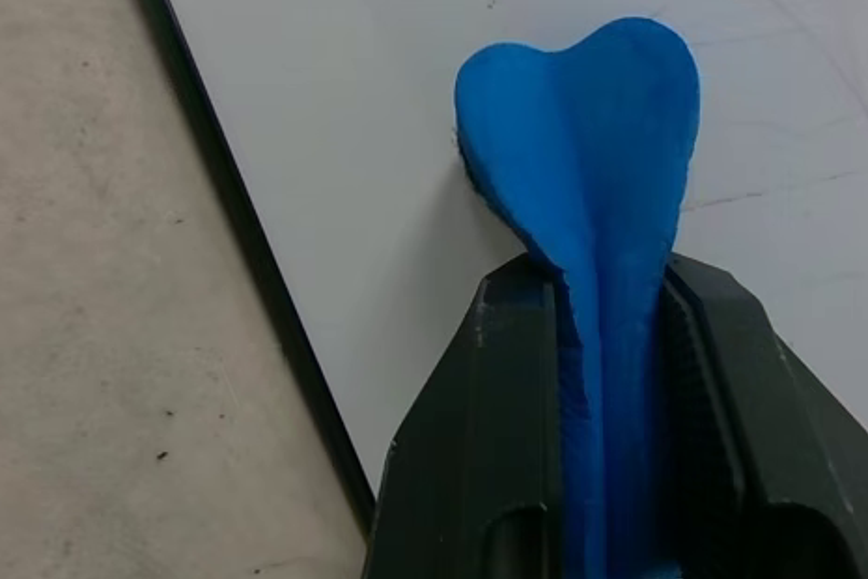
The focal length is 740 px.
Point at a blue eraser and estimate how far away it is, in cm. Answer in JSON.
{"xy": [575, 137], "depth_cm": 9.8}
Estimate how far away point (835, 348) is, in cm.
10.5
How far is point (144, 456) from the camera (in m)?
0.112
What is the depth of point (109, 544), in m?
0.106
